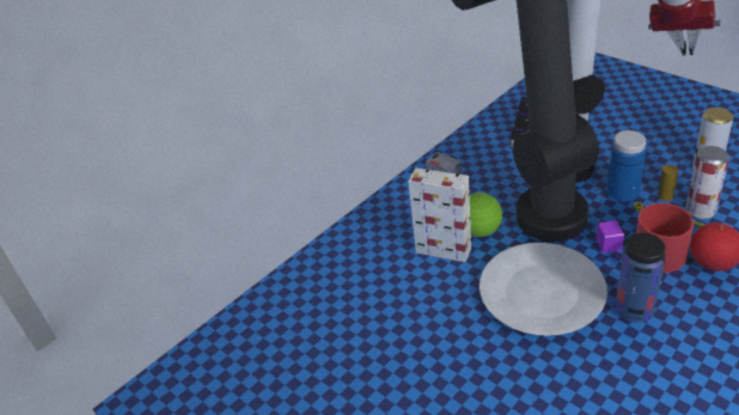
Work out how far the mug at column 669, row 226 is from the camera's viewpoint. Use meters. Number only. 1.24
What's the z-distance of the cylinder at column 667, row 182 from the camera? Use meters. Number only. 1.31
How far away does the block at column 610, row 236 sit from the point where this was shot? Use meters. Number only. 1.23
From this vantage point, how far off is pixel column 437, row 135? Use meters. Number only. 2.90
